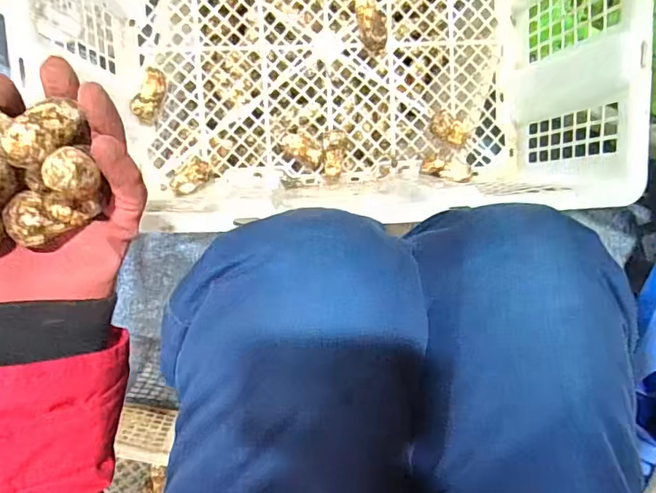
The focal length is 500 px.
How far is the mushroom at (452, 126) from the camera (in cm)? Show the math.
Opposite edges: (431, 118), (467, 140)
Physical size ≈ 4.5 cm
Size in pixels = √((467 - 431)² + (140 - 118)²) = 42 px
Distance from the camera = focal length × physical size / size in pixels = 500 × 4.5 / 42 = 53.6 cm
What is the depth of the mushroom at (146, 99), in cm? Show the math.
Opposite edges: (161, 70), (139, 122)
Physical size ≈ 5.6 cm
Size in pixels = √((161 - 139)² + (122 - 70)²) = 56 px
Distance from the camera = focal length × physical size / size in pixels = 500 × 5.6 / 56 = 50.0 cm
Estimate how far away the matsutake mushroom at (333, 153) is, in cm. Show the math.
Opposite edges: (335, 129), (335, 177)
Physical size ≈ 5.2 cm
Size in pixels = 177 - 129 = 48 px
Distance from the camera = focal length × physical size / size in pixels = 500 × 5.2 / 48 = 54.2 cm
